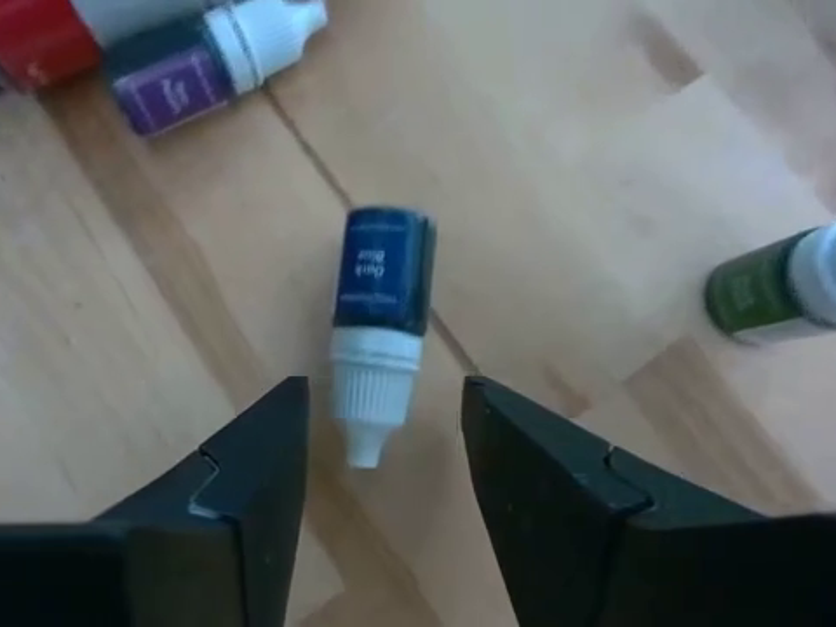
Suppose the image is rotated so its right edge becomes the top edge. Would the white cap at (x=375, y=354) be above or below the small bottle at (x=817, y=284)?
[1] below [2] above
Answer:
1
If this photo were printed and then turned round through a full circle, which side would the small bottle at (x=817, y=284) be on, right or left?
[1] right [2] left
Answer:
1
